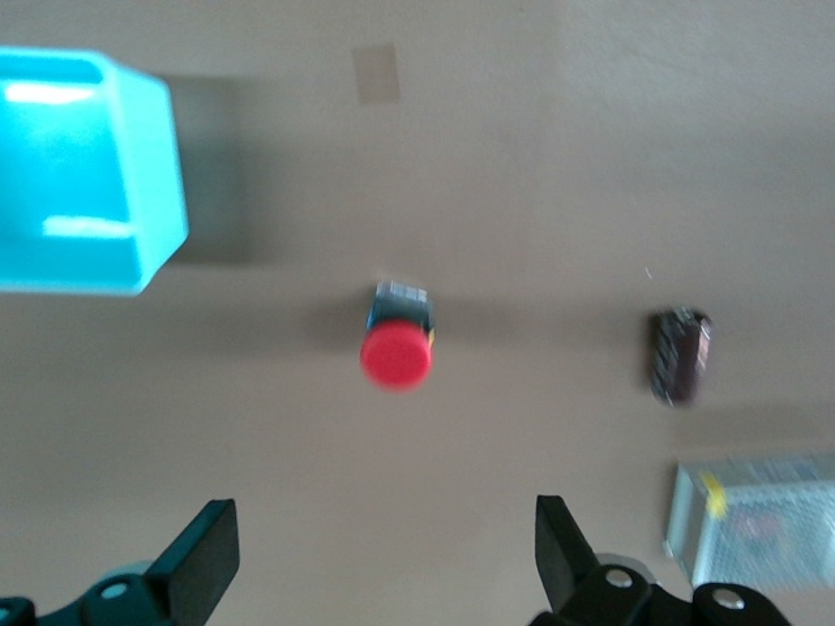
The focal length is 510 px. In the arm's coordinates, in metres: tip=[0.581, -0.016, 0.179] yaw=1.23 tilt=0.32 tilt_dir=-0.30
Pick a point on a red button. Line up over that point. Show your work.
Red button: pixel (395, 355)
Spot straight below the gripper: (398, 353)
Offset right in the picture ≈ -0.001 m
Offset up in the picture ≈ 0.000 m
Picture right, in the arm's axes = (cos(yaw), sin(yaw)) = (cos(1.23), sin(1.23)) = (0.334, 0.942)
Picture up, in the arm's axes = (-sin(yaw), cos(yaw)) = (-0.942, 0.334)
Move = offset right * picture right + offset up * picture up = -0.001 * (0.334, 0.942) + 0.000 * (-0.942, 0.334) = (0.000, -0.001) m
Target = tip + move = (0.581, -0.016) + (0.000, -0.001) = (0.581, -0.017) m
Distance to move = sqrt(0.000^2 + (-0.001)^2) = 0.001 m
Lined up already (within 0.02 m)? 0.001 < 0.02, so yes
